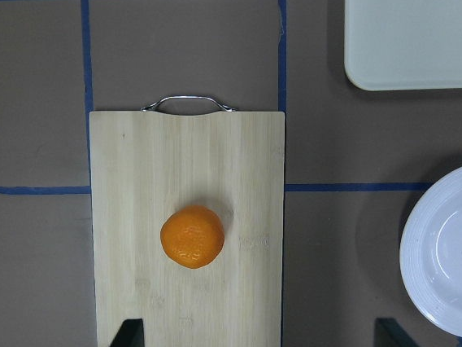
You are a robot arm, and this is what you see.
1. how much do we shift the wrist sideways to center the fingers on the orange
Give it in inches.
left: 2.0
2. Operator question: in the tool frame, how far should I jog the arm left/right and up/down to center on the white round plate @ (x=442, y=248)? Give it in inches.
right: 10.0 and down: 1.8
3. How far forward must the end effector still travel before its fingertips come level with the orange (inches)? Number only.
9.8
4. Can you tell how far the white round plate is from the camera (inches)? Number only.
18.4
